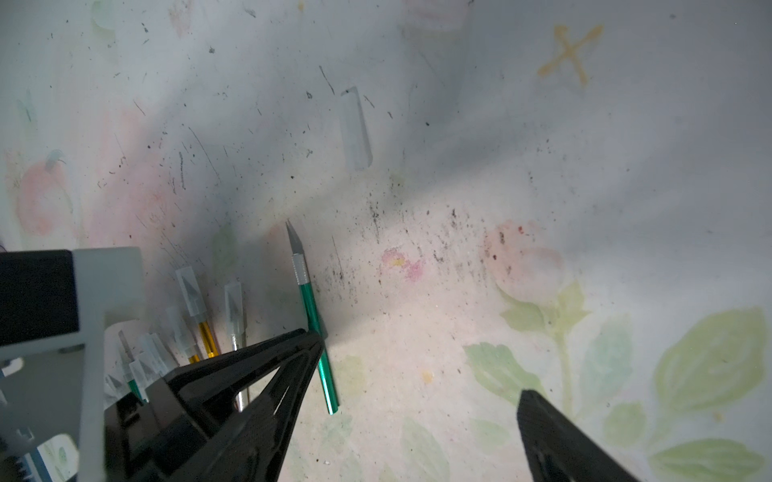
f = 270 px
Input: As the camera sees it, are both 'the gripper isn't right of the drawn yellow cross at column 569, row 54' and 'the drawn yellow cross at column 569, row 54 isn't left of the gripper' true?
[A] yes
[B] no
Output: [A]
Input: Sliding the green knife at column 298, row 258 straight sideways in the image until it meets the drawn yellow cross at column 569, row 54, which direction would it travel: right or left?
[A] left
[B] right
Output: [B]
